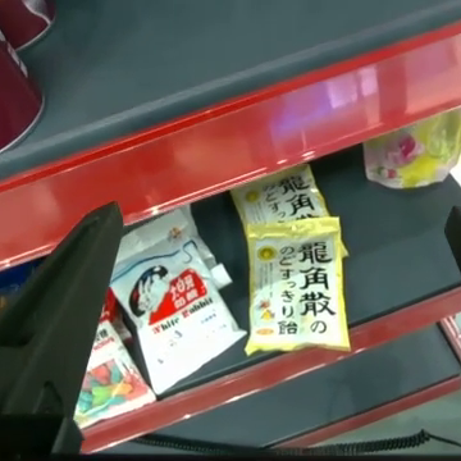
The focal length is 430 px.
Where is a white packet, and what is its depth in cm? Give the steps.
Location: (163, 286)
Opposite edges: (141, 251), (200, 365)
Size in the image = √((200 - 141)² + (365 - 251)²) = 128 px
Actual size ≈ 17.7 cm
Distance from the camera = focal length · actual size / size in the image = 430 · 17.7 / 128 = 59.5 cm
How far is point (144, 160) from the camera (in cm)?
19.8
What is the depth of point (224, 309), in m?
0.570
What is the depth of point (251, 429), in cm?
87.9
